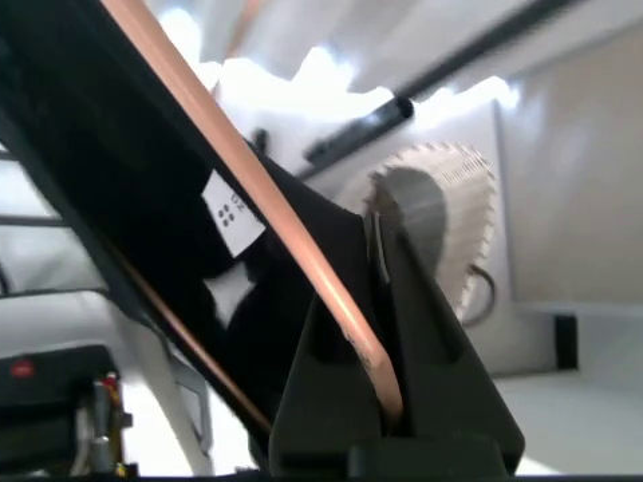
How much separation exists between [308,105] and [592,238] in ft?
2.901

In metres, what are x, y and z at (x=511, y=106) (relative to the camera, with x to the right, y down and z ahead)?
(0.637, -0.452, 1.440)

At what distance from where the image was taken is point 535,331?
1.485m

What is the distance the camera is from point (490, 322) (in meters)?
1.407

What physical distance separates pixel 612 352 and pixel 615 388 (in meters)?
0.110

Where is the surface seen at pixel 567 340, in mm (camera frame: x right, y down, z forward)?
(838, 339, 1455)

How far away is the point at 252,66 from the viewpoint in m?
1.133

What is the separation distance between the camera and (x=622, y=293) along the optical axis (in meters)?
1.144

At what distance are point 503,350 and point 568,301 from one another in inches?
10.91

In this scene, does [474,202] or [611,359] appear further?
[611,359]

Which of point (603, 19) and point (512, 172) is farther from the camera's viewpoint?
point (512, 172)

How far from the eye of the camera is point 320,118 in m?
1.211

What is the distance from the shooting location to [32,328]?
0.794 m

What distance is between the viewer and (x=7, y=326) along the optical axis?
0.777 meters

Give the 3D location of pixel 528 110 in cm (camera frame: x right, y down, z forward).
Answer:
(67.0, -42.2, 138.6)

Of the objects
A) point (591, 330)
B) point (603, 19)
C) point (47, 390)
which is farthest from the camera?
point (591, 330)

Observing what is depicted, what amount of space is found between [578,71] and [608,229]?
468mm

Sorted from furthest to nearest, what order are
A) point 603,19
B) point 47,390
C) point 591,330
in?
point 591,330, point 603,19, point 47,390

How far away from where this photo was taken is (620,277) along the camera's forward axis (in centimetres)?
114.8

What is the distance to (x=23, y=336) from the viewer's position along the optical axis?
78.7 cm

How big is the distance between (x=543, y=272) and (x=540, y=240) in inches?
4.00

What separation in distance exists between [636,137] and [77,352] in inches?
55.09
